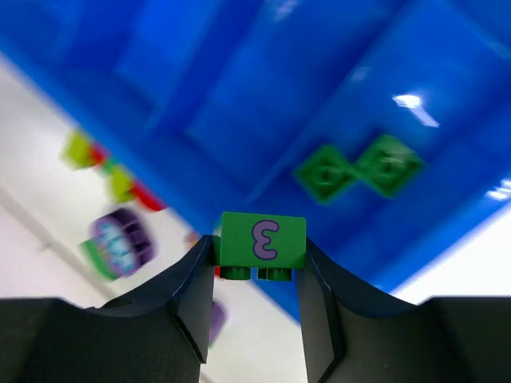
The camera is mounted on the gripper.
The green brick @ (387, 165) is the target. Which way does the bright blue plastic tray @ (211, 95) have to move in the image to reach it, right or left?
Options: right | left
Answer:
right
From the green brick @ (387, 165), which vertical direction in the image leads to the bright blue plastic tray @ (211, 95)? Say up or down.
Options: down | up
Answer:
up
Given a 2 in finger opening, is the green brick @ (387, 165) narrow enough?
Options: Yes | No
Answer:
Yes
